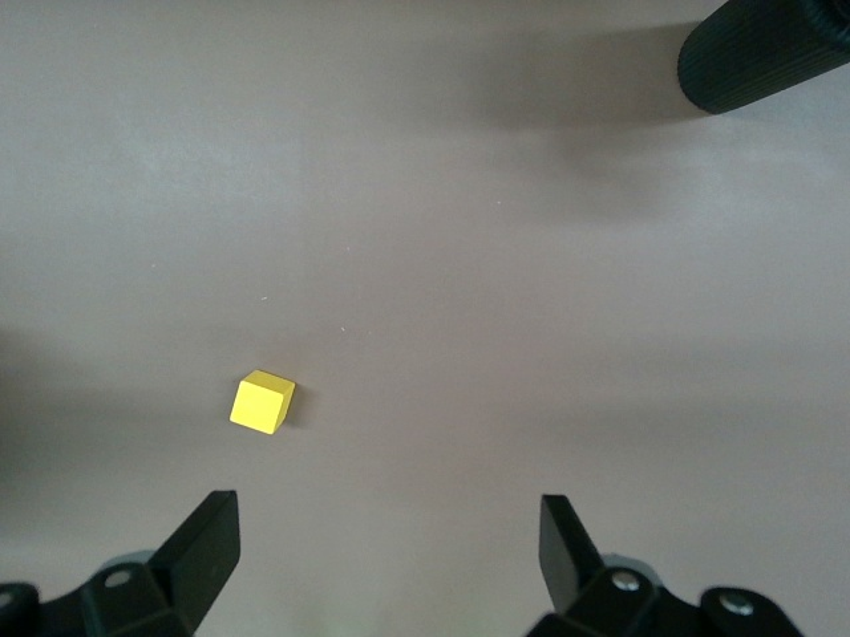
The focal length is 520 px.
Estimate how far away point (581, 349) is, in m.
0.590
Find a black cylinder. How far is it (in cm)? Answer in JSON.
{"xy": [764, 55], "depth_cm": 40.6}
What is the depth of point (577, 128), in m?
0.549
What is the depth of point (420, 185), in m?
0.561
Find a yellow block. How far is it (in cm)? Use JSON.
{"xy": [260, 401], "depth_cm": 55.4}
